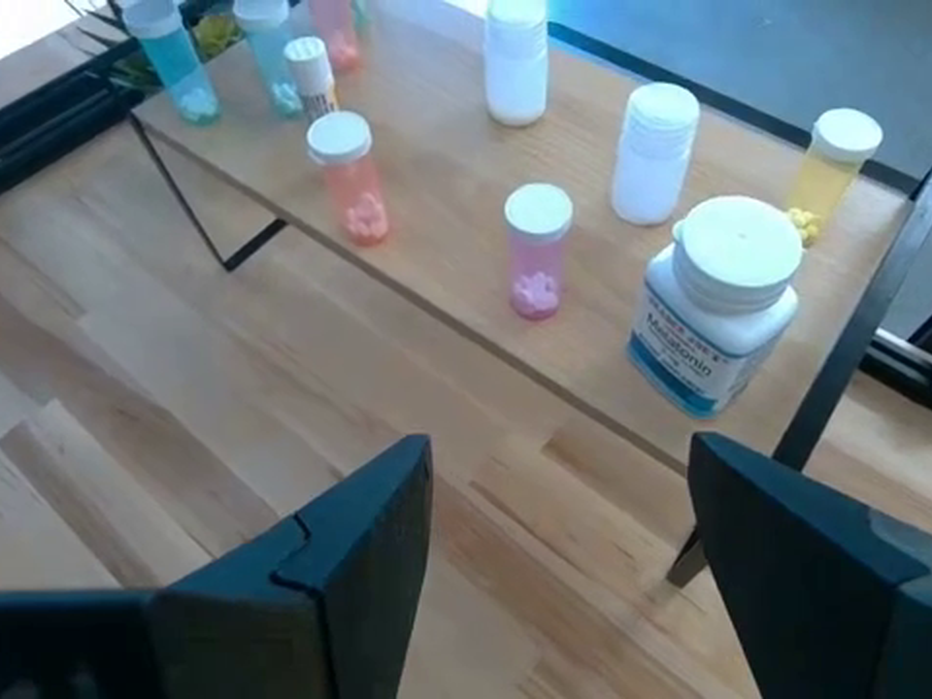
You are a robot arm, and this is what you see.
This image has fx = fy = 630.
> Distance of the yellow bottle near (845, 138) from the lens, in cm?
approx. 26.0cm
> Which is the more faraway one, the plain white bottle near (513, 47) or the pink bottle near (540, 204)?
the plain white bottle
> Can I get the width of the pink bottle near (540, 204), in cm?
approx. 2.1cm
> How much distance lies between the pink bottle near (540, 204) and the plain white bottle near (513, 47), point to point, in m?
approx. 0.122m
